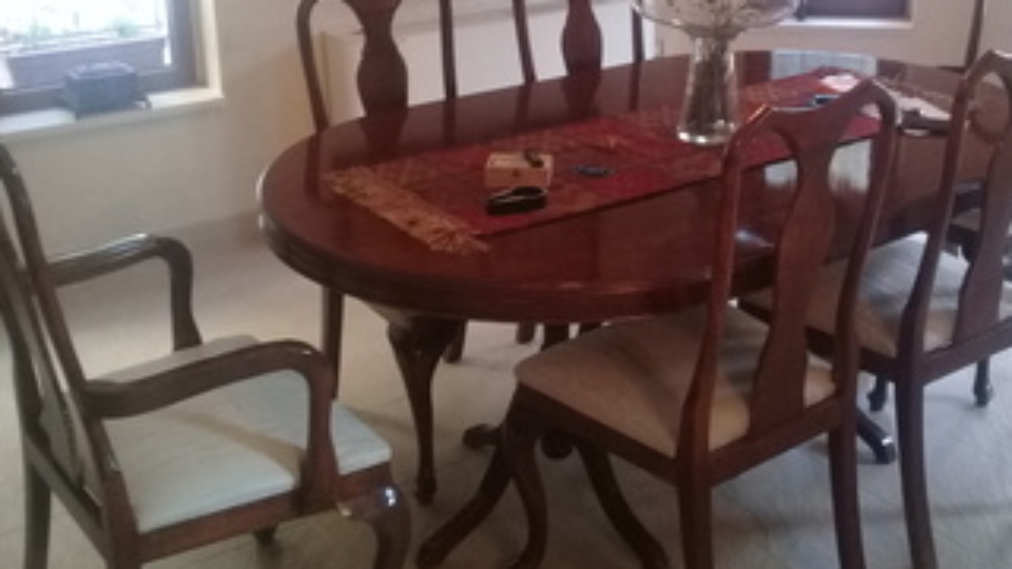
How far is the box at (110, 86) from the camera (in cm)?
371.5
